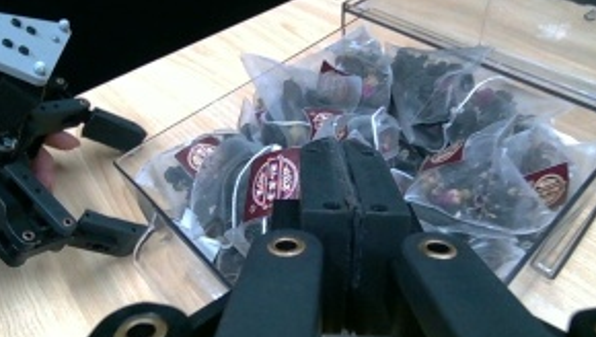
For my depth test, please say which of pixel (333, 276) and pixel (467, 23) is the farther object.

Pixel (467, 23)

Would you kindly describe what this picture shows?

A black gripper is positioned over a clear box full of mesh tea bags with dark red tags on a light wooden table, with another black gripper and part of a hand at the left.

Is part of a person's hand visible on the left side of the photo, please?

Yes, some fingers are visible.

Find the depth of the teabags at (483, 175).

0.16 metres

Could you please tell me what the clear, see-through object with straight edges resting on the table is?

A clear plastic box

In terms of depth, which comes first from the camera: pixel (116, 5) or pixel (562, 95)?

Pixel (562, 95)

